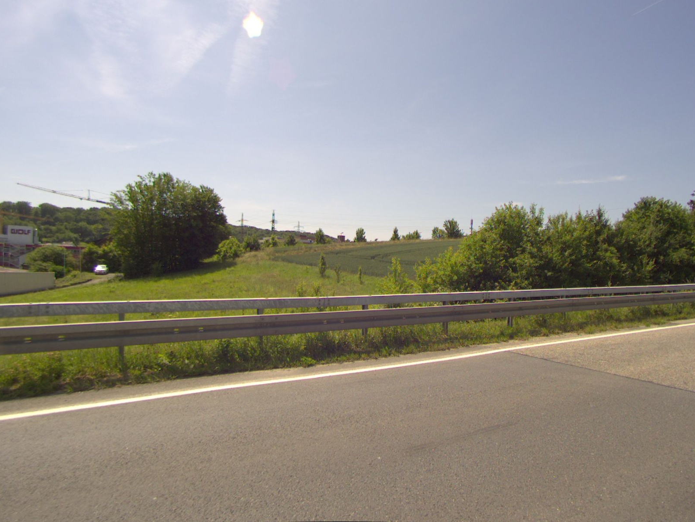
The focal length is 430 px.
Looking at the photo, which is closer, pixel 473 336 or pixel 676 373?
pixel 676 373

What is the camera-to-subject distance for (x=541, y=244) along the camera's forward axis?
26.4 metres

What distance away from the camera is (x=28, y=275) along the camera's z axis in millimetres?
63107

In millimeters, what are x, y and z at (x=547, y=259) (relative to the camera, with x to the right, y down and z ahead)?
(12151, -87, 26160)

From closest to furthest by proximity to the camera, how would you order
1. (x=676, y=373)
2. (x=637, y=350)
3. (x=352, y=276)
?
(x=676, y=373) < (x=637, y=350) < (x=352, y=276)

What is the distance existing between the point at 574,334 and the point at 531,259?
1728 centimetres

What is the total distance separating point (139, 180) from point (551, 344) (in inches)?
2827

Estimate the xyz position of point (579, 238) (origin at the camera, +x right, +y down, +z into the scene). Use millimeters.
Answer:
(15494, -1426, 28833)

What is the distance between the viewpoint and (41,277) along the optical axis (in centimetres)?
6392

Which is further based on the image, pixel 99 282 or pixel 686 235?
pixel 99 282

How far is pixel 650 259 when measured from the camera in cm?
3292

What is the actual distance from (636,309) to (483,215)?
701 inches

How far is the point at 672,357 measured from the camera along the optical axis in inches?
283

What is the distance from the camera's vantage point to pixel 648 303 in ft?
44.0

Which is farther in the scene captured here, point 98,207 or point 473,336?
point 98,207

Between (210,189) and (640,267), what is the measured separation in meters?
64.0

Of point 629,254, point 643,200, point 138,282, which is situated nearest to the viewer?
point 629,254

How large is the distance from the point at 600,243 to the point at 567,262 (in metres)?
3.27

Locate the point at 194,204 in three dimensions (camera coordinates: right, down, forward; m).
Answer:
(-25.50, -9.04, 71.04)

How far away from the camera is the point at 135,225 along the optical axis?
68140mm

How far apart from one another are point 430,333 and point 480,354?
1369 mm

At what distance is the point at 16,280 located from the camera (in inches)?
2451

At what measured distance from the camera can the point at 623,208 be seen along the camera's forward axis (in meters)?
36.5
